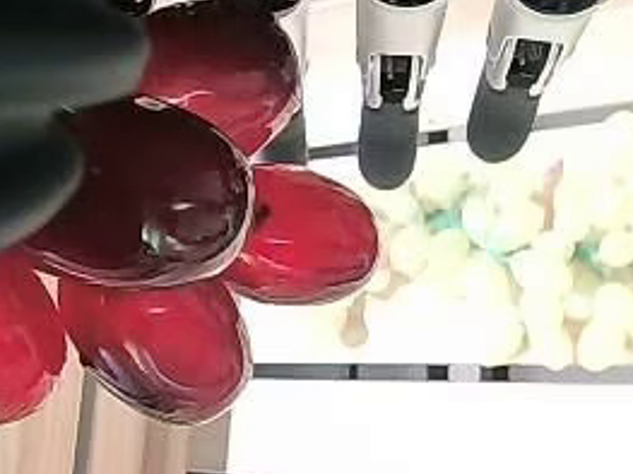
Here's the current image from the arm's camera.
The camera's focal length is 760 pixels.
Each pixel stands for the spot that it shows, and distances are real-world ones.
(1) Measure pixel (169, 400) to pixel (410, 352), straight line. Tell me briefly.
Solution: Somewhere around 31.6 cm.
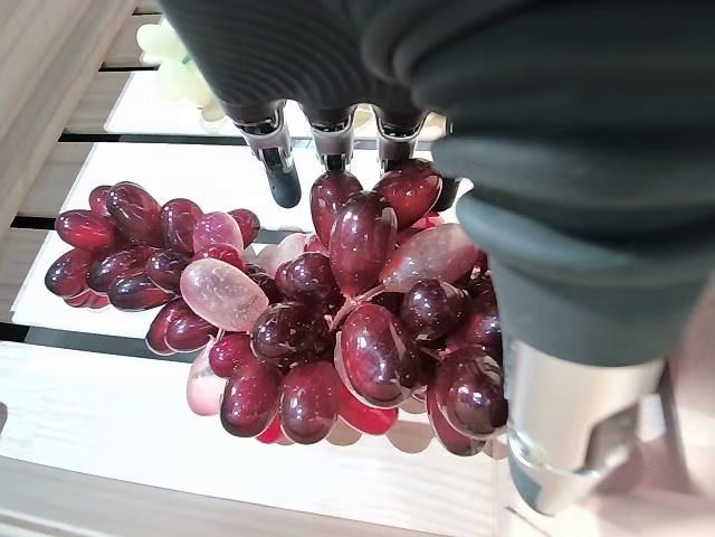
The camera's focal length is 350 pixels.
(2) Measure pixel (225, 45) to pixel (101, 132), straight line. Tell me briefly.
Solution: Somewhere around 26.0 cm.
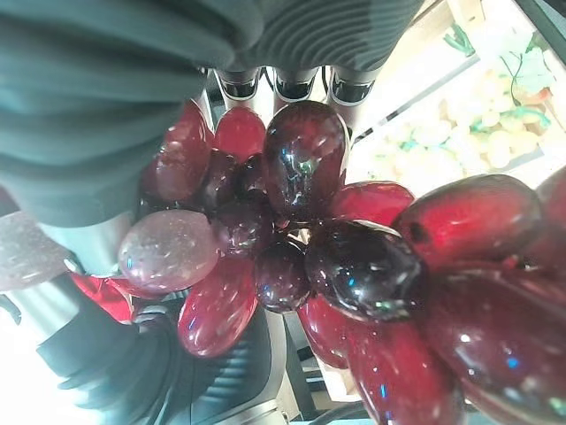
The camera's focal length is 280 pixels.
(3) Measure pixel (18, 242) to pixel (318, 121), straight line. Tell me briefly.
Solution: Somewhere around 10.3 cm.
